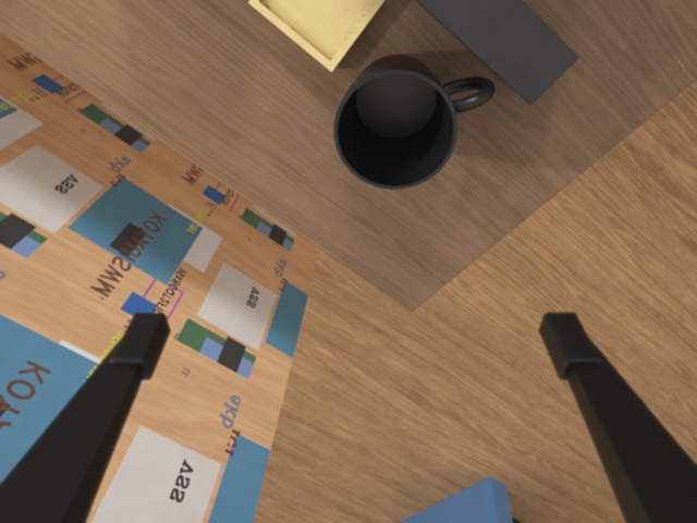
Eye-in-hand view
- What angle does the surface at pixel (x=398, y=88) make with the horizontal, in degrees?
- approximately 0 deg
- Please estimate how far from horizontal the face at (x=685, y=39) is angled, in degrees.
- approximately 0 deg
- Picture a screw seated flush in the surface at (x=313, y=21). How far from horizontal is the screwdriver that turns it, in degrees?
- approximately 90 deg
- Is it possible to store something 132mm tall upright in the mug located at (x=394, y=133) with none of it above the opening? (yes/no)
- no
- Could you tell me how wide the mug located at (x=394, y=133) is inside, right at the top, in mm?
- approximately 85mm
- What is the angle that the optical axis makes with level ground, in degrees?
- approximately 54 deg
